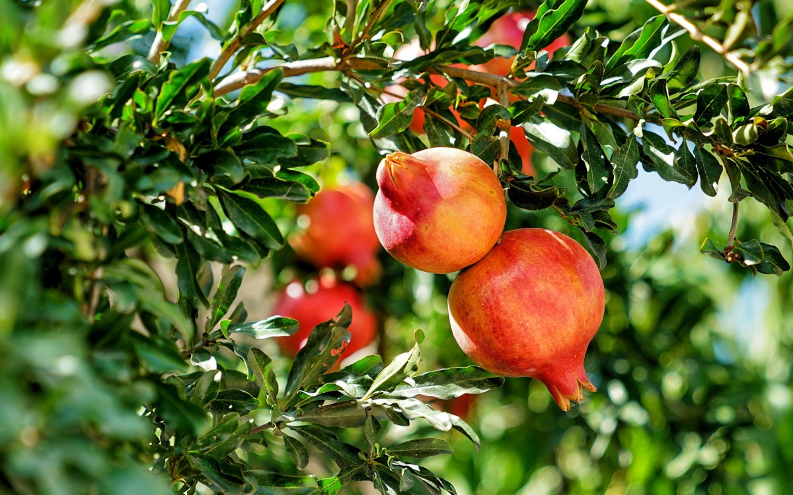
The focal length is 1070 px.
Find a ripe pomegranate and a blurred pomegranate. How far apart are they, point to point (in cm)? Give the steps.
Ripe pomegranate: pixel (531, 309), depth ≈ 51.9 cm
Blurred pomegranate: pixel (324, 312), depth ≈ 84.4 cm
Gap in the image plane ≈ 12.5 cm
Depth gap = 84.4 - 51.9 = 32.5 cm
Total distance = sqrt(gap in the image plane^2 + depth gap^2) = sqrt(12.5^2 + 32.5^2) = 34.8 cm
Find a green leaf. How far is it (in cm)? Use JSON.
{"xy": [448, 383], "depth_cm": 53.8}
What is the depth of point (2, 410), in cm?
35.6
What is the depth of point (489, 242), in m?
0.538
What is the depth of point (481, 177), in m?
0.531
